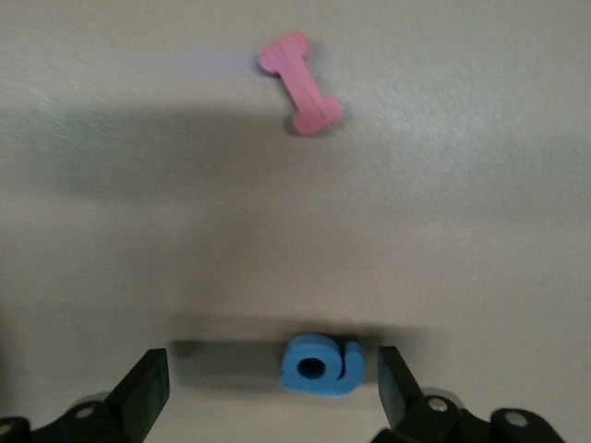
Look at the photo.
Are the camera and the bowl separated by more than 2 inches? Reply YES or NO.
No bowl in view.
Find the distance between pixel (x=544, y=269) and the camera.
About 5.4 inches.
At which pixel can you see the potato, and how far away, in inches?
Not in frame.
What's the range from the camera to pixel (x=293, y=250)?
About 5.4 inches.
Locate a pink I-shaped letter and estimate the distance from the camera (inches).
(x=300, y=83), 4.7 inches
